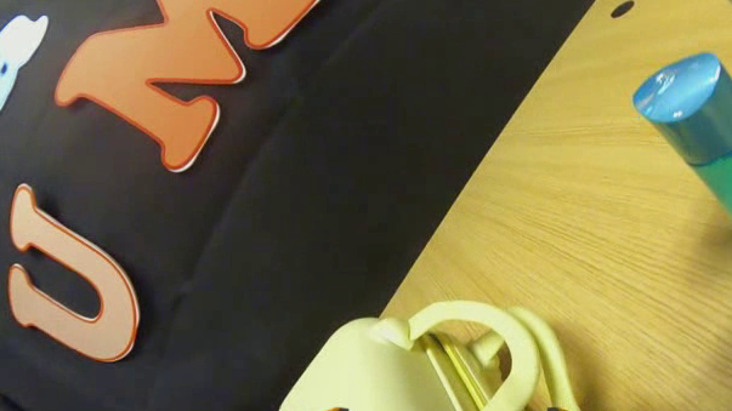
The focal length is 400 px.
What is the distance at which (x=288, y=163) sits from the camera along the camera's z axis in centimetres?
58.9

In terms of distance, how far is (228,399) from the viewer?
0.639 meters

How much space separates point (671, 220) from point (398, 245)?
17.73 inches

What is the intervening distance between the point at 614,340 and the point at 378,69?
53.2 cm

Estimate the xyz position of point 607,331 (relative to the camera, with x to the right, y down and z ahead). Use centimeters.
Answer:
(18.6, 11.0, 24.4)

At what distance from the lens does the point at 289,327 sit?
640 mm

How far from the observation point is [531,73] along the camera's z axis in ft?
2.057

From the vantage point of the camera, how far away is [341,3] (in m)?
0.549

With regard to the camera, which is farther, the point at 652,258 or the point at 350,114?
the point at 350,114

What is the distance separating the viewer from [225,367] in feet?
2.067

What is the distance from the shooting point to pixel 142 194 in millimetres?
552

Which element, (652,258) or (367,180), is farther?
(367,180)

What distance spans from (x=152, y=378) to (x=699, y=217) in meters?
0.868

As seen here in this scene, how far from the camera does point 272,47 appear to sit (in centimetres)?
54.5

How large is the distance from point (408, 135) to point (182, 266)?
0.439 meters

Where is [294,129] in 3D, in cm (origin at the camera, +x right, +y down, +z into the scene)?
(-11.2, -13.3, 58.1)

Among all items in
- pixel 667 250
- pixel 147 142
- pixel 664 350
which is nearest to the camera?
pixel 664 350
